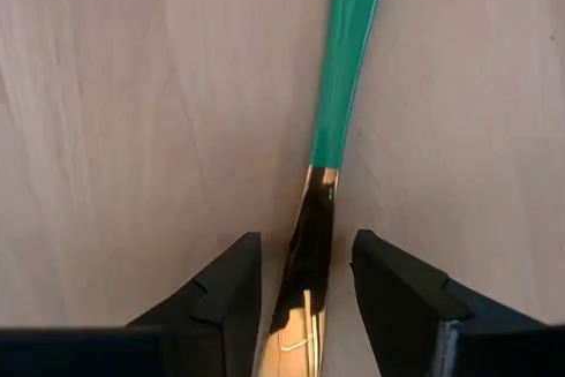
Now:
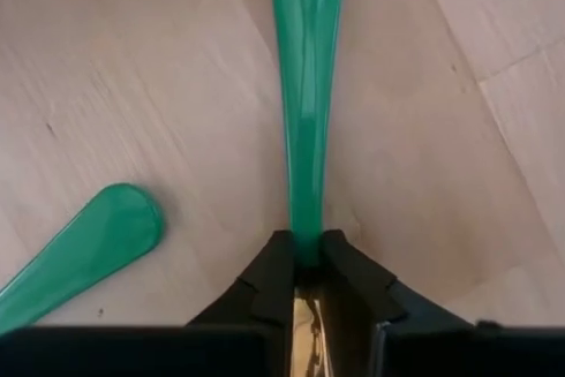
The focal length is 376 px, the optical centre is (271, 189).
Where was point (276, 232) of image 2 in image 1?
on the gripper
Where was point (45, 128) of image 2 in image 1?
out of view
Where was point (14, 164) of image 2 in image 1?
out of view
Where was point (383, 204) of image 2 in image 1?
out of view
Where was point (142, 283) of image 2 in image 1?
out of view
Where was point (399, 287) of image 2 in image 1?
on the gripper
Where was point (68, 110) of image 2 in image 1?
out of view
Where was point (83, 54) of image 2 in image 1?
out of view
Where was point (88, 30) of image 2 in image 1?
out of view
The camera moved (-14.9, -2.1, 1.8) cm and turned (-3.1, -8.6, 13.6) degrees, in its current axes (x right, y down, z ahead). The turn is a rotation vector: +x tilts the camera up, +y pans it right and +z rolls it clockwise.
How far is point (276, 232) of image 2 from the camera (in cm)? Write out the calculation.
Match in image 1: it moves with the camera, so can't triangulate
Depth: about 10.3 cm
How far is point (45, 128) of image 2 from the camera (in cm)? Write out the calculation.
Match in image 1: out of view, so can't triangulate
Depth: about 10.4 cm
